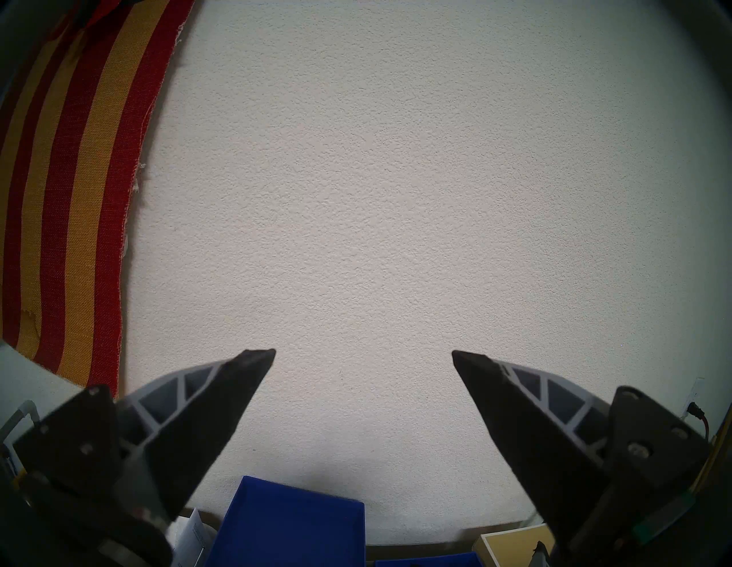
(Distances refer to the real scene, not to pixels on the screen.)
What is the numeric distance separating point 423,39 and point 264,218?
251 mm

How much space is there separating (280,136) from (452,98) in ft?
0.596

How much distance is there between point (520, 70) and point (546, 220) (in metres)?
0.176

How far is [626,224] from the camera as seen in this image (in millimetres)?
327

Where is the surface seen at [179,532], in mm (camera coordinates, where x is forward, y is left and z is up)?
(262, 230, -312)

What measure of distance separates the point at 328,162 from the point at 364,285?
0.133 meters

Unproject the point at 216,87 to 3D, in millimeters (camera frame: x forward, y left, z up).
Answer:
(245, 147, 194)

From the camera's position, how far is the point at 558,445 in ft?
0.186

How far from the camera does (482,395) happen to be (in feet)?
0.294

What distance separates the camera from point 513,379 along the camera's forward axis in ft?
0.258

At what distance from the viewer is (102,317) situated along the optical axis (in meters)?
0.271

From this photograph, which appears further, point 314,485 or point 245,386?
point 314,485

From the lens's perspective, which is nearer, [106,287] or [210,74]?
[210,74]

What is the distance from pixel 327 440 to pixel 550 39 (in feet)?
1.889

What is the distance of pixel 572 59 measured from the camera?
270mm

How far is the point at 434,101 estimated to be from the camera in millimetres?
270

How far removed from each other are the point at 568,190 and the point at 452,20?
236 millimetres

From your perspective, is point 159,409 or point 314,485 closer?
point 159,409

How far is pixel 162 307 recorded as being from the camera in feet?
0.939

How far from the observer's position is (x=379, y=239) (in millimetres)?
295

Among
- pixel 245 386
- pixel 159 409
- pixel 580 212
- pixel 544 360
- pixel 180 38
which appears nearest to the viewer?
pixel 159 409

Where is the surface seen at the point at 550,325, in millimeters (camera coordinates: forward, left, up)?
(344, -245, -57)

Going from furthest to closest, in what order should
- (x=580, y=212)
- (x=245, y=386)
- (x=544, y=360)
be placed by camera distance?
1. (x=544, y=360)
2. (x=580, y=212)
3. (x=245, y=386)
